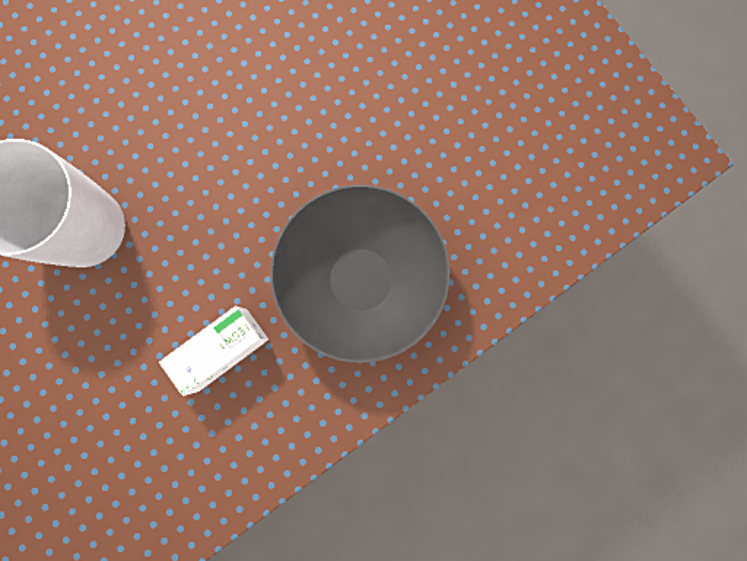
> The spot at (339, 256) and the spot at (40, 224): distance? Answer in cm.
38.0 centimetres
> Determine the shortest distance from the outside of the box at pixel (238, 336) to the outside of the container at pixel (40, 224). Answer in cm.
15.4 centimetres
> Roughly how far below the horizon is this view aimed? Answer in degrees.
83°
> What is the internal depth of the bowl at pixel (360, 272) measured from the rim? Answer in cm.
7.3 centimetres
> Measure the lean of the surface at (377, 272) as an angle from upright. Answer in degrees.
90°
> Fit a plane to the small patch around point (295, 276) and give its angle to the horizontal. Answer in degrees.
45°
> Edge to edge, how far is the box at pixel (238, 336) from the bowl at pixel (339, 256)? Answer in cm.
3.7 centimetres
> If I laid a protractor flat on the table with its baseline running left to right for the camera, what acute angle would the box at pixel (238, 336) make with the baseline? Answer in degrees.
37°
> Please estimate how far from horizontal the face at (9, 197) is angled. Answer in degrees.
87°
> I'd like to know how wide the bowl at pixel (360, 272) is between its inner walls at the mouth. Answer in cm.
20.0 centimetres
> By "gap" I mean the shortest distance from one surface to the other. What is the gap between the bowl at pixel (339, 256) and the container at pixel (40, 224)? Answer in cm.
20.0 centimetres
